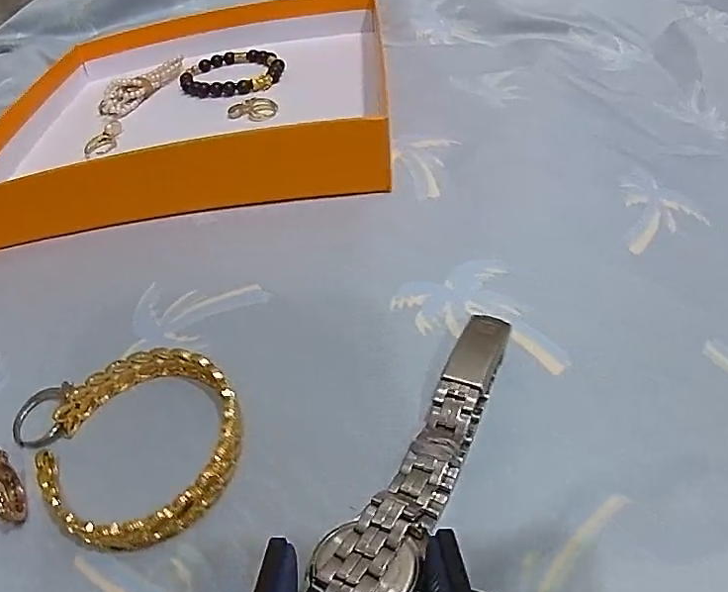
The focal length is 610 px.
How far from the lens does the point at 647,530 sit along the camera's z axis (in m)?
0.120

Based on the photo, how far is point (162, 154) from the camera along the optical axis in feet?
0.709

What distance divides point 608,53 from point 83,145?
30.1 cm

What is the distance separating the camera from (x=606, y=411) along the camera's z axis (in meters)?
0.147

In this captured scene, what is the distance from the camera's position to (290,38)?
1.240 ft

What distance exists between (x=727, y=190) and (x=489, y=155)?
102mm

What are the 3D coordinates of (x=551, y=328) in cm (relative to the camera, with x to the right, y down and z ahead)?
(5.4, 0.8, 17.1)

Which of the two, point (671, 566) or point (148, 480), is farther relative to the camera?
point (148, 480)

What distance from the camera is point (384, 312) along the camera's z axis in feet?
0.596

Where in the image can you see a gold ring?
(10,495)

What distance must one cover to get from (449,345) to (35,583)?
127 mm

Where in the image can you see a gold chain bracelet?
[163,455]

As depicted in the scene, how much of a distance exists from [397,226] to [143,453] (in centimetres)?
11.5

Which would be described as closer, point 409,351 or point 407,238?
point 409,351

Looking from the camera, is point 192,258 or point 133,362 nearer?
point 133,362

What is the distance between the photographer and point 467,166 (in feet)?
0.794

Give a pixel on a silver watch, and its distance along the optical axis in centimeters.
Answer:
[420, 475], 13.2 centimeters

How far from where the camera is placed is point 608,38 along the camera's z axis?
335 millimetres

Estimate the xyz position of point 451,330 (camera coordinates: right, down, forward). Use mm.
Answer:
(25, 10, 174)

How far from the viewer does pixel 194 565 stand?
0.408ft

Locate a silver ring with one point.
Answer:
(40, 418)
